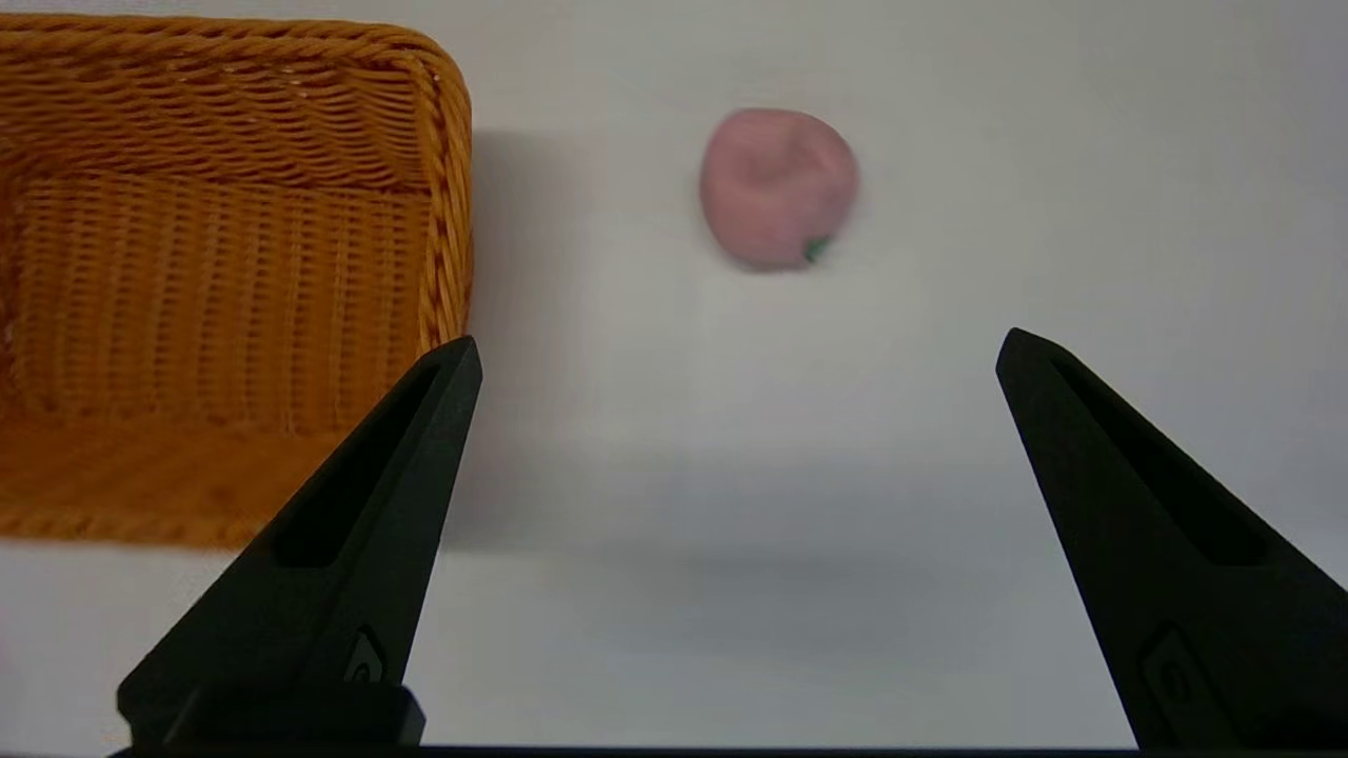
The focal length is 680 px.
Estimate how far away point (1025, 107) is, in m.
0.316
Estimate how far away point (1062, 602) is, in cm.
30.9
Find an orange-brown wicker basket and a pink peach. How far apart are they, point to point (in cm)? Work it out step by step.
Orange-brown wicker basket: at (212, 283), depth ≈ 32.7 cm
Pink peach: at (779, 186), depth ≈ 27.8 cm
Gap in the image plane ≈ 26.9 cm
Depth gap = 32.7 - 27.8 = 4.9 cm
Total distance = √(gap in the image plane² + depth gap²) = √(26.9² + 4.9²) = 27.3 cm
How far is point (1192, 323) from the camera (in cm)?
30.8
